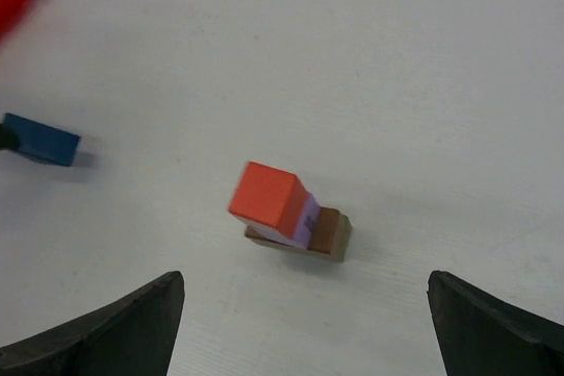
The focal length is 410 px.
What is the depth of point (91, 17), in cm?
40.4
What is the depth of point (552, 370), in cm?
7.3
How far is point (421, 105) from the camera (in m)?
0.327
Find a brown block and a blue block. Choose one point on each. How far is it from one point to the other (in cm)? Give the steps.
Brown block: pixel (330, 236), depth ~ 25.3 cm
Blue block: pixel (44, 143), depth ~ 34.1 cm
Gap across the image ~ 24.9 cm
Depth gap = 34.1 - 25.3 = 8.8 cm
Total distance = sqrt(gap across the image**2 + depth gap**2) = sqrt(24.9**2 + 8.8**2) = 26.4 cm
